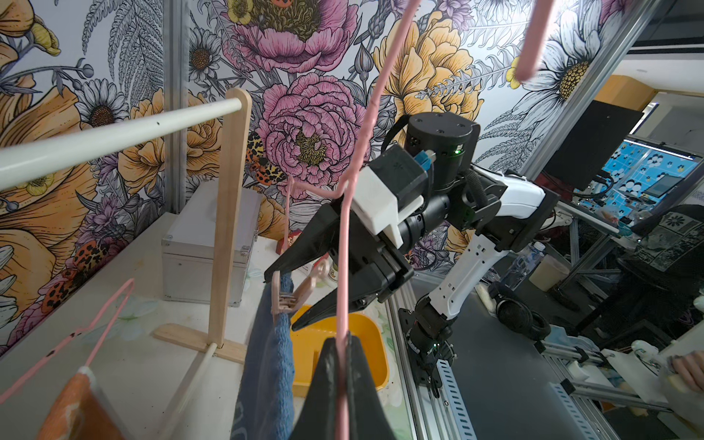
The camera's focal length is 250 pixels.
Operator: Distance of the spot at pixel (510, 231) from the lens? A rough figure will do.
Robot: 0.46 m
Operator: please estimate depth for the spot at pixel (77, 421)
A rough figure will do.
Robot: 0.21 m
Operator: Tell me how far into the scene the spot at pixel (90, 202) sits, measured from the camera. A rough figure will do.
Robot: 0.49 m
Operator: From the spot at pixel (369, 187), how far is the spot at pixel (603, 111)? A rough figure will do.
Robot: 0.95 m
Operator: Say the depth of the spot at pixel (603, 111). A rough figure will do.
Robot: 0.71 m
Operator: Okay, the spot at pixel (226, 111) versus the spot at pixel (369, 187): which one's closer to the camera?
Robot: the spot at pixel (369, 187)
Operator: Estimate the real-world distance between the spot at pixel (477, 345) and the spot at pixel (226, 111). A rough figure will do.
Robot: 0.86 m
